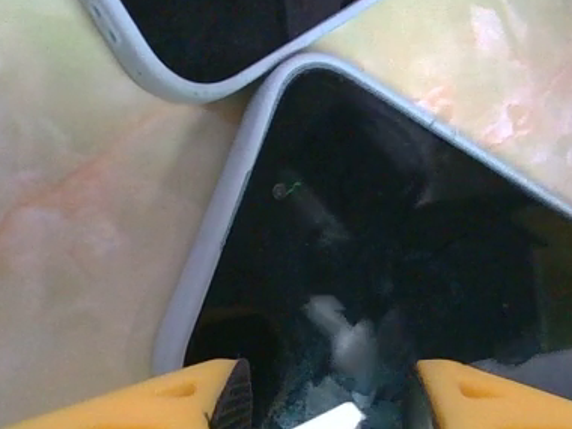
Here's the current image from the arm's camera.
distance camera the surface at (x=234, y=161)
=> 10.8 cm.
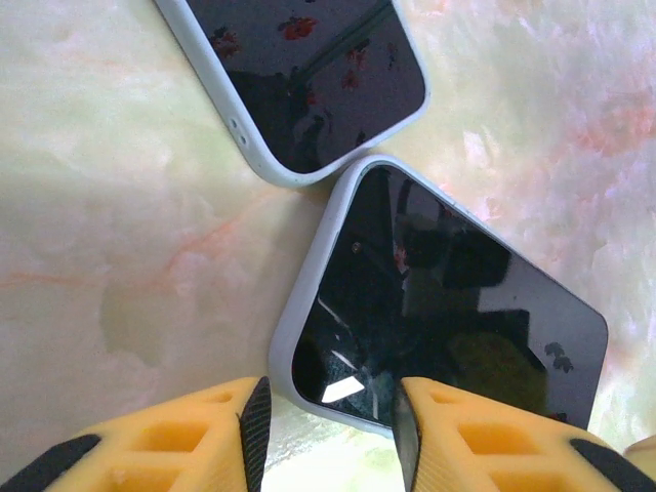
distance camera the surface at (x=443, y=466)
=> 6.0 cm.
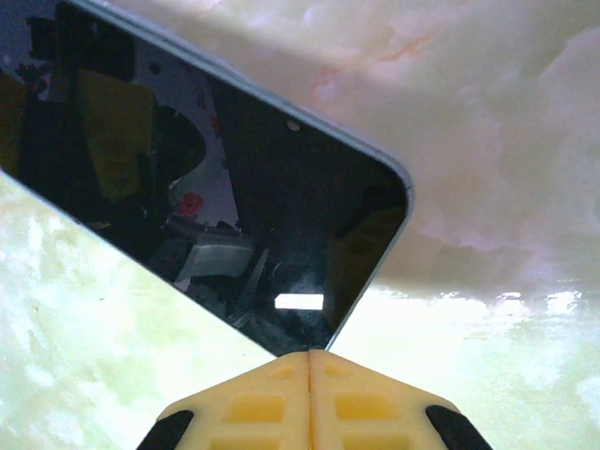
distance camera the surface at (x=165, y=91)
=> 10.6 cm.
